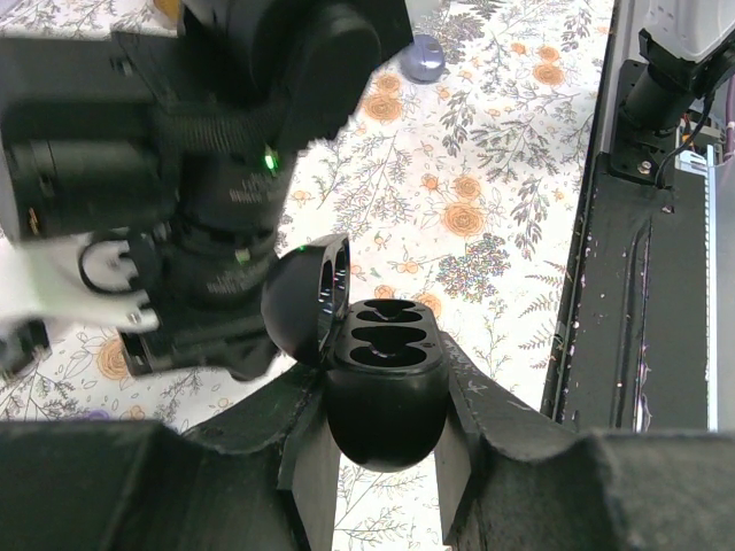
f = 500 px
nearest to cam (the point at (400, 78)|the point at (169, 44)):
the point at (169, 44)
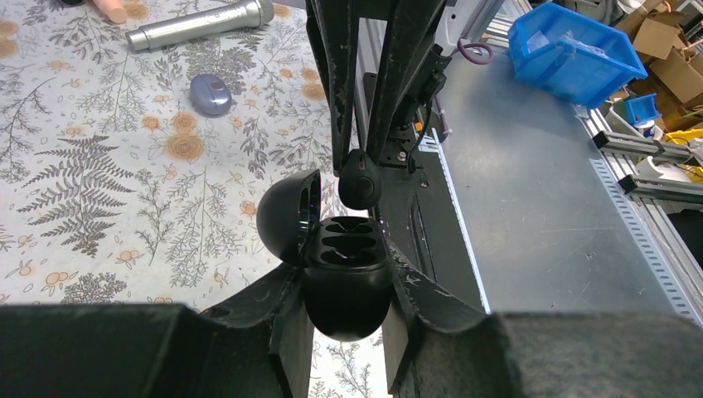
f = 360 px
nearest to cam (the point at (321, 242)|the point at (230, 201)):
the point at (321, 242)
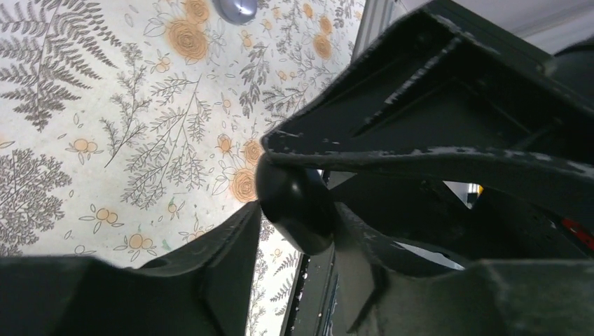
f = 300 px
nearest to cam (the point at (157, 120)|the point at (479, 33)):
the point at (479, 33)
